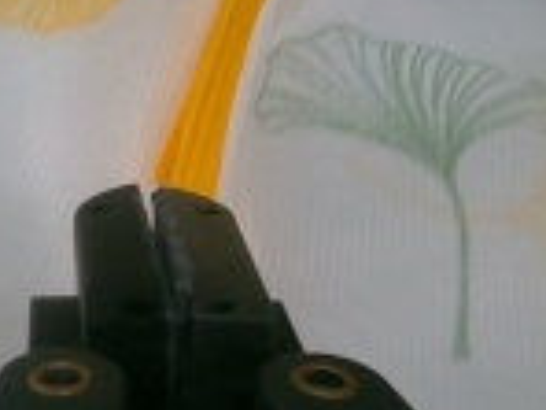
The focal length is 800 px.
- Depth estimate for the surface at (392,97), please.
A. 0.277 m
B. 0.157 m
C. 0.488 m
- B
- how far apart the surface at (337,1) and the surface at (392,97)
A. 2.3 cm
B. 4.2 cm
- A
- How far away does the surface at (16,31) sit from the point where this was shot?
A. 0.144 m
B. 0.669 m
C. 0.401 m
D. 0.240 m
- A
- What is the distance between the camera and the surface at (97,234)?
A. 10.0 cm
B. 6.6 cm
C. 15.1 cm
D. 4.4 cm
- A
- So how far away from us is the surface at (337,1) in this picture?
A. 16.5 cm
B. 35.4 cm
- A
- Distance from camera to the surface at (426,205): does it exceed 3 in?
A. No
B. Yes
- B
